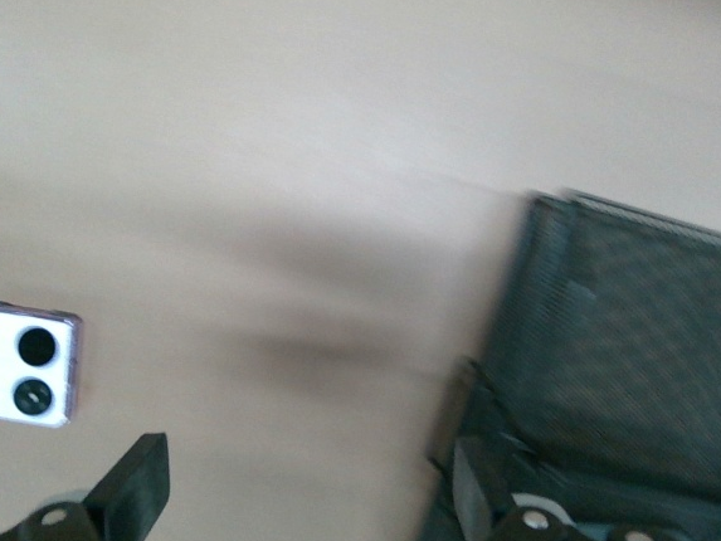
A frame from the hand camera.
**Compute the depth of the surface at (322, 305) in camera coordinates.**
around 37.0 centimetres

**How far away from the viewer does the surface at (122, 435) sit?**
around 38.2 centimetres

**Depth of the surface at (194, 98) from the viewer?**
around 34.7 centimetres

**So is the surface at (618, 29) further from the camera than 20 centimetres, would you say?**
yes

**What is the depth value of the surface at (217, 381)?**
around 37.7 centimetres

**From where this photo was taken, how far away is the surface at (283, 164)?**
around 35.5 centimetres

**What's the distance from my viewpoint to the surface at (373, 184)?**
around 35.9 centimetres

